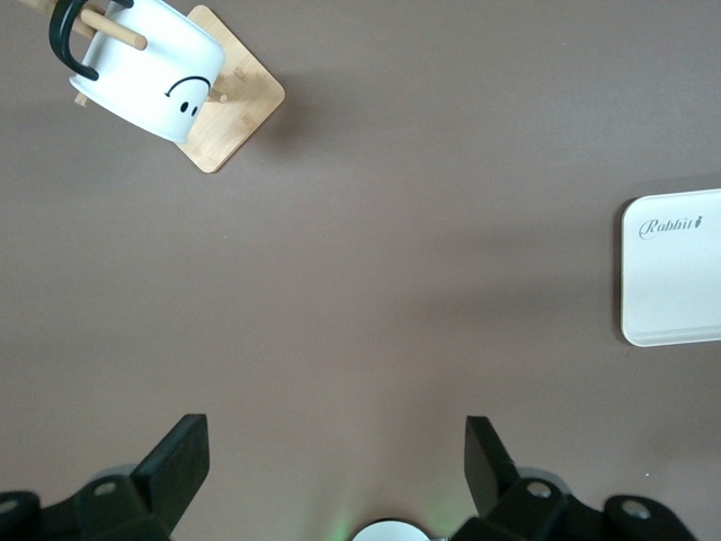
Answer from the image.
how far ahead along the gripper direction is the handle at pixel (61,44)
approx. 14.7 cm
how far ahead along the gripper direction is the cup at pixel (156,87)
approx. 17.2 cm
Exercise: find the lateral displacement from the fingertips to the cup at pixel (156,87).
left: 14.4 cm
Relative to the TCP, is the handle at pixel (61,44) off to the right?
no
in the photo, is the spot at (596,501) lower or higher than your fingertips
lower
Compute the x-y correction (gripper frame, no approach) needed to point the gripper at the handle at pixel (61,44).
left: 19.4 cm; up: 20.6 cm
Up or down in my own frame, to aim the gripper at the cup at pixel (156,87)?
up
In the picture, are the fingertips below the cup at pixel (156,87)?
yes
